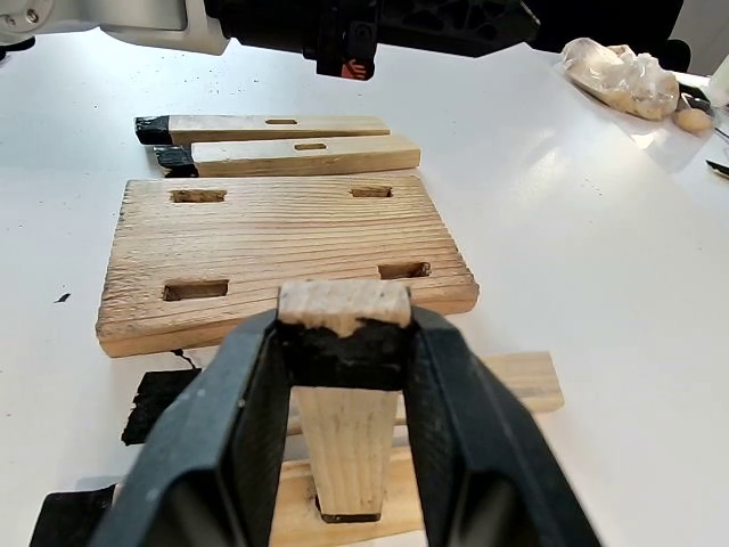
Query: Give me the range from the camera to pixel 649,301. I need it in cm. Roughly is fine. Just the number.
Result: 29
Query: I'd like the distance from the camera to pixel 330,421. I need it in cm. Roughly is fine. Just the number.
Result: 10
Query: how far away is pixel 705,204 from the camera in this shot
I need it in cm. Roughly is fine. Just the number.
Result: 39
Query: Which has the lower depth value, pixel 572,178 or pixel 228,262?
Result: pixel 228,262
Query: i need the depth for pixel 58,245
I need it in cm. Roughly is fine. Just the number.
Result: 22
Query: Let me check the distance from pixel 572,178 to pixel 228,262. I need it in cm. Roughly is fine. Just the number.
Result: 37
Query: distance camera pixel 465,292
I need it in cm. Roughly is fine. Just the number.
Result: 23
